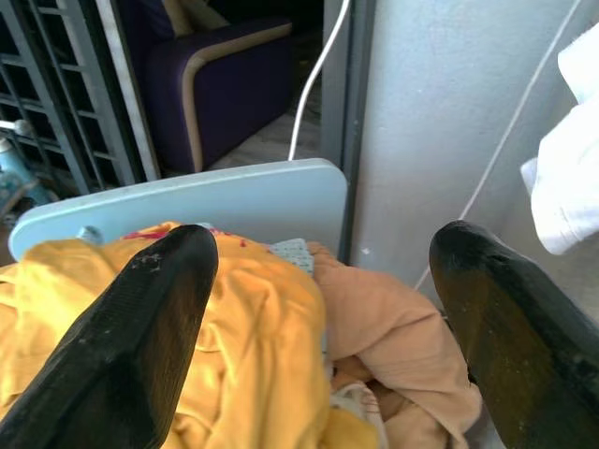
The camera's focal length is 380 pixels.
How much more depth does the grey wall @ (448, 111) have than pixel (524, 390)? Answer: ~64.4 centimetres
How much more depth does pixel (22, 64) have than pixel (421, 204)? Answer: ~14.8 centimetres
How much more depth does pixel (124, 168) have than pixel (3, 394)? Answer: ~90.2 centimetres
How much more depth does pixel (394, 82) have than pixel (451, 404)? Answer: ~46.4 centimetres
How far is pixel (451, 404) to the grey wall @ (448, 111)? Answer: ~58.8 centimetres
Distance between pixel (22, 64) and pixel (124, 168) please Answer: ~35.3 centimetres
